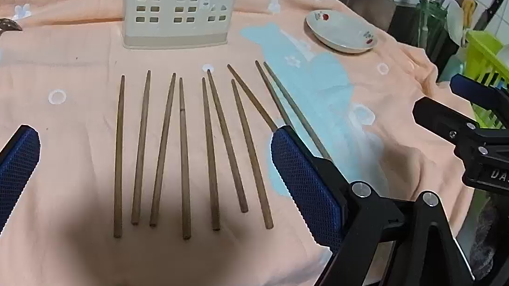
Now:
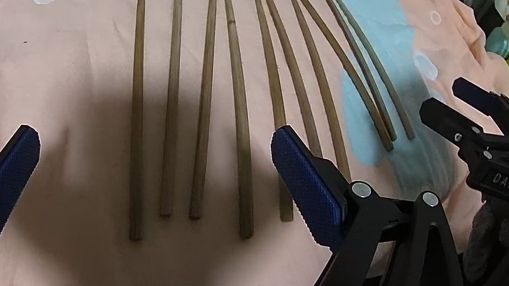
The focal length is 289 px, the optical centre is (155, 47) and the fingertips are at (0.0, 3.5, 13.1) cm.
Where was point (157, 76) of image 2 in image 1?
[130, 152]
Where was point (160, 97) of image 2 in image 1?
[132, 165]
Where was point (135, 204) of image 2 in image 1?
[117, 219]
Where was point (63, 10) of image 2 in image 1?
[69, 109]
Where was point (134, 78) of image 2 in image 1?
[116, 154]
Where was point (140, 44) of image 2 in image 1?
[120, 130]
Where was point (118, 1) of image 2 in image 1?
[106, 102]
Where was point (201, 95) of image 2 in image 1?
[158, 162]
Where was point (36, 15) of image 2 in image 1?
[52, 112]
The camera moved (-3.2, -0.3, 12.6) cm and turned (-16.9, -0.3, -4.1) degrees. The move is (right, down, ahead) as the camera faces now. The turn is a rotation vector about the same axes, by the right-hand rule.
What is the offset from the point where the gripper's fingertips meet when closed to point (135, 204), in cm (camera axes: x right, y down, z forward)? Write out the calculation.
Same point in image 1: (117, 219)
Lens distortion: too large to triangulate
Depth ≈ 14.0 cm
Right of the camera ≈ -1.1 cm
Down from the camera ≈ 8.6 cm
Offset = (right, down, depth) - fingertips = (-1.1, 8.6, 14.0) - (0.0, 3.5, 13.1) = (-1.1, 5.1, 0.9) cm
Between the fingers? no
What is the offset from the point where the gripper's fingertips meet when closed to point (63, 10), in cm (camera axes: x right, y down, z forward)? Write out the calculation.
Same point in image 1: (69, 109)
Lens distortion: small
Without the rotation = (69, 109) rotated by (16.9, 0.3, 4.1) degrees = (71, 17)
Disparity in x = 71 - 63 = 8 px, too small to triangulate
Depth ≈ 22.9 cm
Right of the camera ≈ -7.6 cm
Down from the camera ≈ -3.0 cm
Offset = (right, down, depth) - fingertips = (-7.6, -3.0, 22.9) - (0.0, 3.5, 13.1) = (-7.6, -6.5, 9.8) cm
Between the fingers? no
